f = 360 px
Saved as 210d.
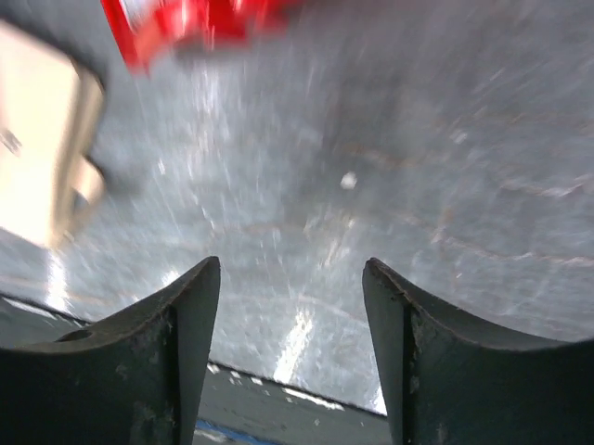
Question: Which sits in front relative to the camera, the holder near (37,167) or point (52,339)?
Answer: The holder near (37,167).

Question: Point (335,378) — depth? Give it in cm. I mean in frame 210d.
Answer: About 24.3cm.

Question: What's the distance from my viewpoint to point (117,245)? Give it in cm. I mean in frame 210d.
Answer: About 21.7cm.

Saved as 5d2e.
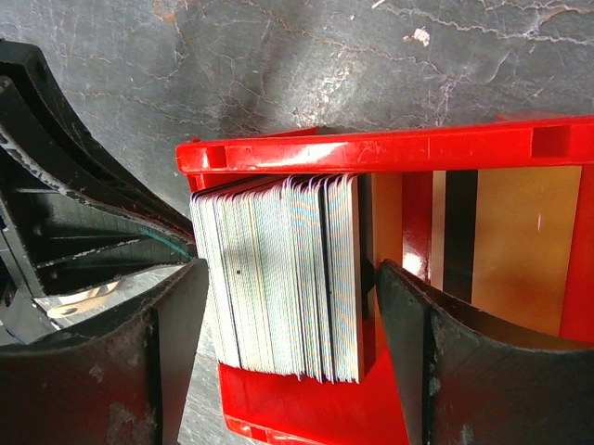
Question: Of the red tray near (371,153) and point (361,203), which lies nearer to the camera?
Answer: The red tray near (371,153).

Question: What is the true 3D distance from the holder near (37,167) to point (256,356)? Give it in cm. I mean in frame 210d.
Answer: About 16.8cm.

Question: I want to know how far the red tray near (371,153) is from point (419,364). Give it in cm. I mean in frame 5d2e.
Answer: About 5.9cm.

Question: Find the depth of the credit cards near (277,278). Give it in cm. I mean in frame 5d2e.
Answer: About 14.8cm.

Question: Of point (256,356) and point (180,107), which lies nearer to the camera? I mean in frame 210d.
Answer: Point (180,107).

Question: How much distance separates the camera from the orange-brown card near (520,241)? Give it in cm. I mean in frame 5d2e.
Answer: About 15.8cm.

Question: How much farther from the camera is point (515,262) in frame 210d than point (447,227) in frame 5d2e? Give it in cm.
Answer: 2.6cm.

